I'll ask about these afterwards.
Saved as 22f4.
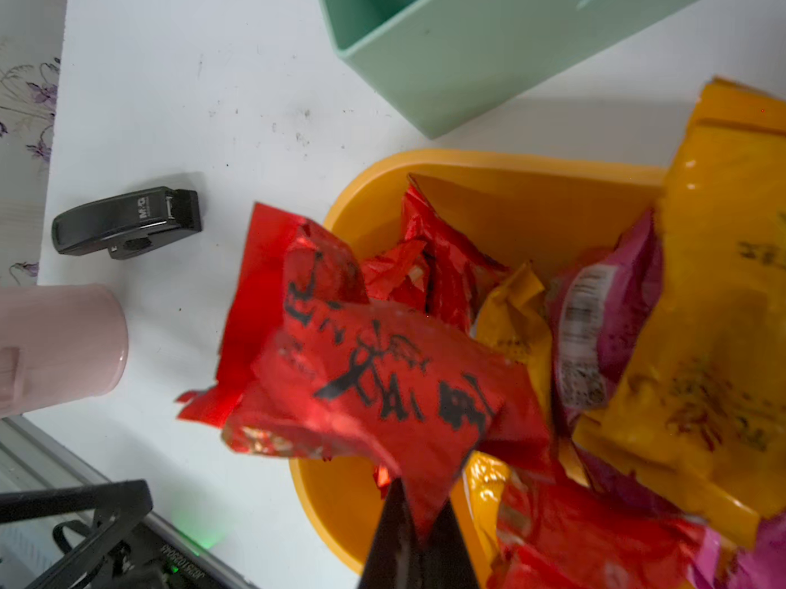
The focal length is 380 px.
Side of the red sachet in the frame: right.
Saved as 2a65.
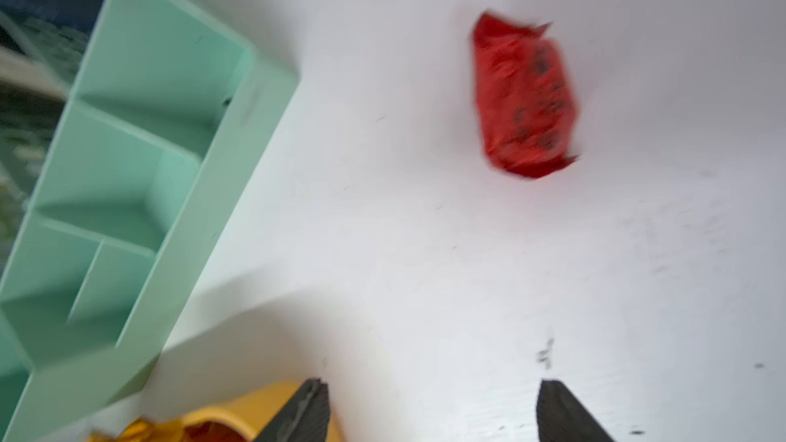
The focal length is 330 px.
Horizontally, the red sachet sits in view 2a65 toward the right.
